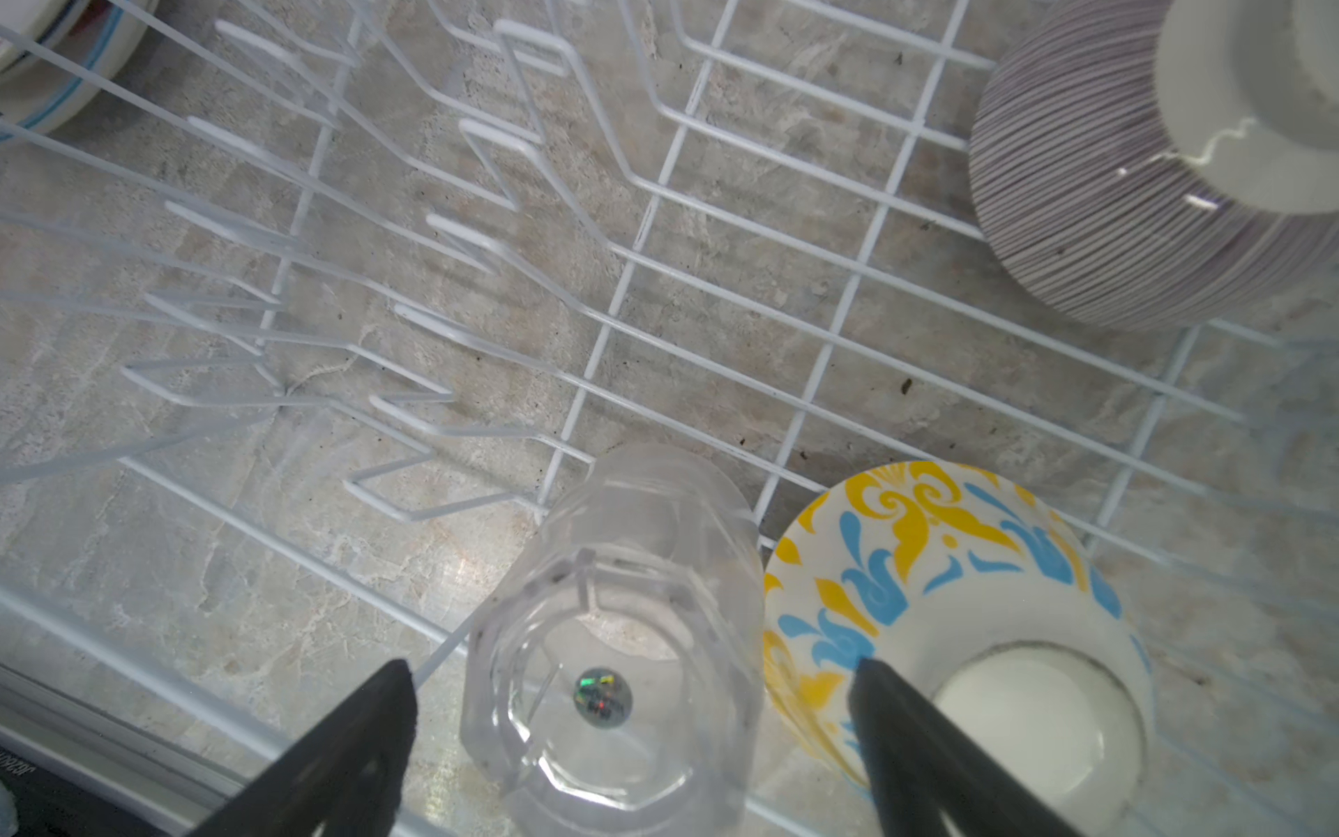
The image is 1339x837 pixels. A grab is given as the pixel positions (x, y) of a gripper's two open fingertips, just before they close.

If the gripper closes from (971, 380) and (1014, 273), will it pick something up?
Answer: Yes

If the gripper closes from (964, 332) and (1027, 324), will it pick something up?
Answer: No

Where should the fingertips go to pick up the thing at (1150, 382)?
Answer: [[1010, 372], [1038, 306]]

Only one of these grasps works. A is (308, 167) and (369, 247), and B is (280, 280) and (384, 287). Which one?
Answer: A

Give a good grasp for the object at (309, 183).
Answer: [[286, 199], [391, 208]]

